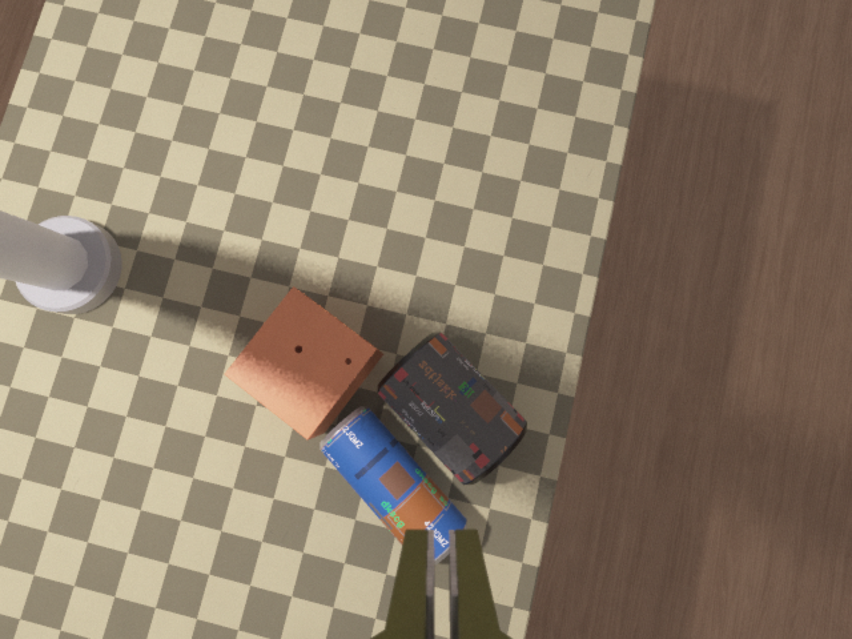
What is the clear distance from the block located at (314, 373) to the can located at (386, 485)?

0.6 centimetres.

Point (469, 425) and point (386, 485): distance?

8.3 centimetres.

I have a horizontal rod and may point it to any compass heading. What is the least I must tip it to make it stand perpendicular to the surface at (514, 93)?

90 degrees.

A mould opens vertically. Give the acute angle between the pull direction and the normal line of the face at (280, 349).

0 degrees.

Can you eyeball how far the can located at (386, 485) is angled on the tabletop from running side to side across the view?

48 degrees.

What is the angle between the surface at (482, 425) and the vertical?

78 degrees.

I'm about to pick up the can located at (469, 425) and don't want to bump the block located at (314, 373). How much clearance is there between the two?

1.6 centimetres.

